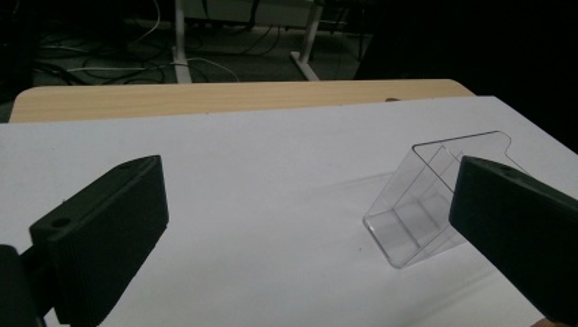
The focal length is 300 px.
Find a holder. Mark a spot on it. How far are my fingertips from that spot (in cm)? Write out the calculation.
Where the fingertips would meet: at (314, 183), depth ~ 11.4 cm
Holder: at (436, 200), depth ~ 22.0 cm
Ahead = object depth - fingertip depth = 22.0 - 11.4 = 10.6 cm
Right of the fingertips ~ 10.1 cm
Down from the fingertips ~ 2.0 cm
Total distance = sqrt(ahead**2 + right**2 + down**2) = sqrt(10.6**2 + 10.1**2 + 2.0**2) = 14.8 cm
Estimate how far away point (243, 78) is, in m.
1.652
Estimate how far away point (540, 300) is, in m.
0.067
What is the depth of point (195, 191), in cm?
28.5
